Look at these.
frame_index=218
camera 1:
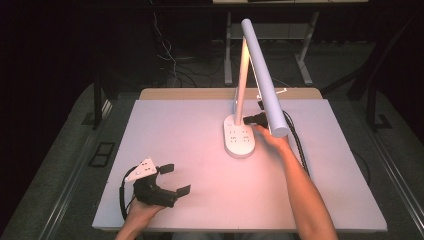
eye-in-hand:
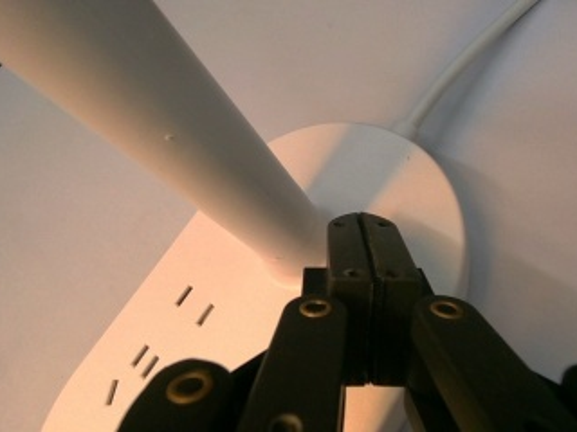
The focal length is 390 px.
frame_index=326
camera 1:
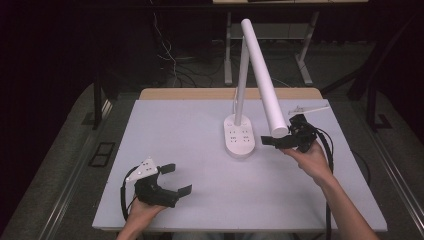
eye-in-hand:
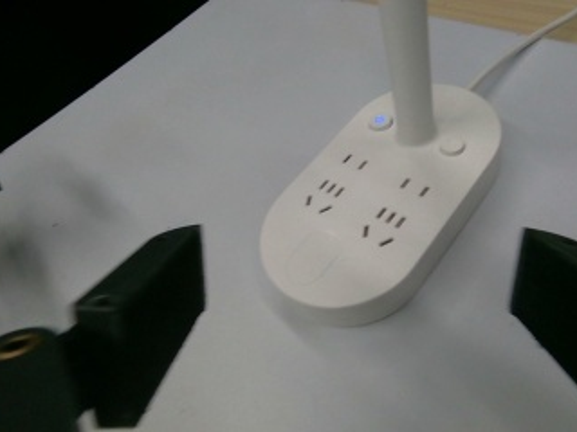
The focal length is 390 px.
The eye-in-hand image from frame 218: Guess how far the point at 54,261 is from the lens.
229 millimetres

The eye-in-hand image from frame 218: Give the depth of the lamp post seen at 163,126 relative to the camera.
66 millimetres

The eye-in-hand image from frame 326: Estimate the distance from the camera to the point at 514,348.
182 millimetres

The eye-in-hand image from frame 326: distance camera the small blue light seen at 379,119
255 millimetres

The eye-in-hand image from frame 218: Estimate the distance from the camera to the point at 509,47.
159 millimetres

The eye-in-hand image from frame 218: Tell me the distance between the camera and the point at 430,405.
63 millimetres

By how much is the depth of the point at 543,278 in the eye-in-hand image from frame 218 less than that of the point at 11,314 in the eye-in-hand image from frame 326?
204 millimetres

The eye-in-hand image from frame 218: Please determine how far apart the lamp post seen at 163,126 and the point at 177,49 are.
12 millimetres

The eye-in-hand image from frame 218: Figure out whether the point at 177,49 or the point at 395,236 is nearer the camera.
The point at 177,49

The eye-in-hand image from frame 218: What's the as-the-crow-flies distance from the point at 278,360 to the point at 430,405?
28 millimetres

